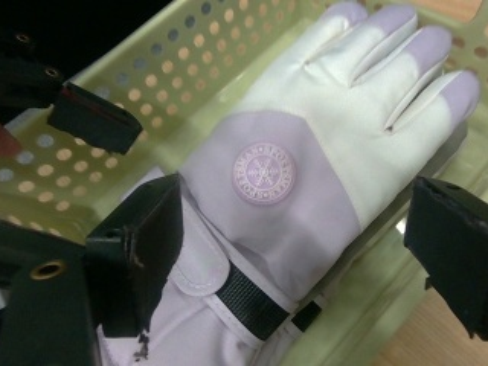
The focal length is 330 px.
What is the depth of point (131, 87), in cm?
22.1
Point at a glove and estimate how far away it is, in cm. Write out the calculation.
Position in the image: (343, 118)
Edge pixels: (210, 137), (341, 252)
Size in the image = √((341 - 210)² + (252 - 137)²) = 174 px
Real size ≈ 8.5 cm
Distance = focal length · real size / size in the image = 330 · 8.5 / 174 = 16.1 cm
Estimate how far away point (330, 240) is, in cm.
14.4
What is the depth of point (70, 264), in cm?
6.5
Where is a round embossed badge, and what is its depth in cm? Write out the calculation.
Position in the image: (263, 166)
Edge pixels: (234, 173), (293, 173)
Size in the image = 293 - 234 = 59 px
Real size ≈ 2.8 cm
Distance = focal length · real size / size in the image = 330 · 2.8 / 59 = 15.7 cm
